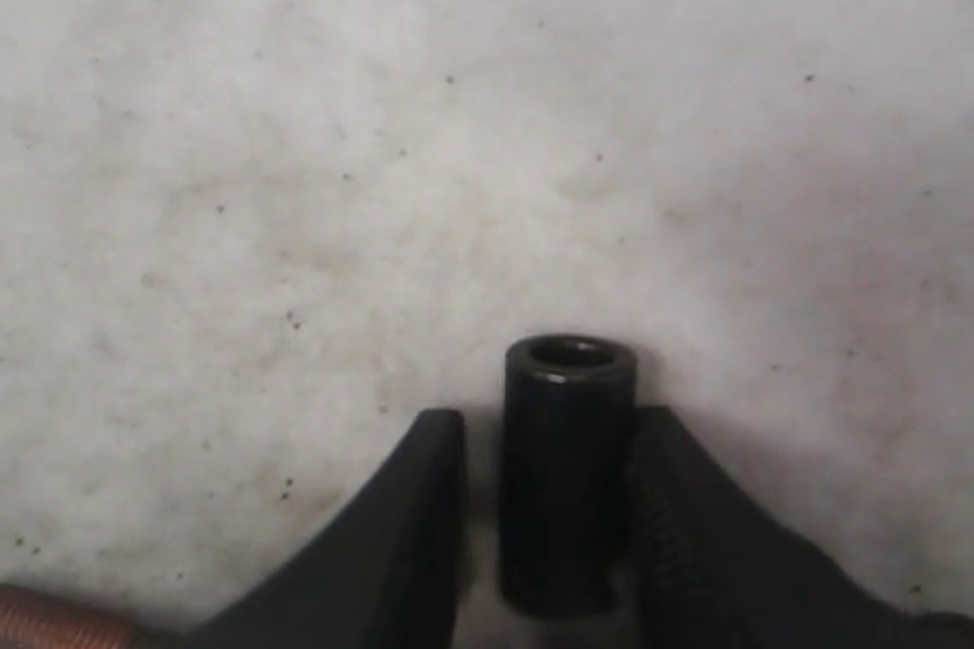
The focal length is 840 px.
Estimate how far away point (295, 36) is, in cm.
11.5
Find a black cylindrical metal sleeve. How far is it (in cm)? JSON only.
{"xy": [565, 497], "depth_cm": 10.7}
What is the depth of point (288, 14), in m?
0.115
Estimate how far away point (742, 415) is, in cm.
11.9
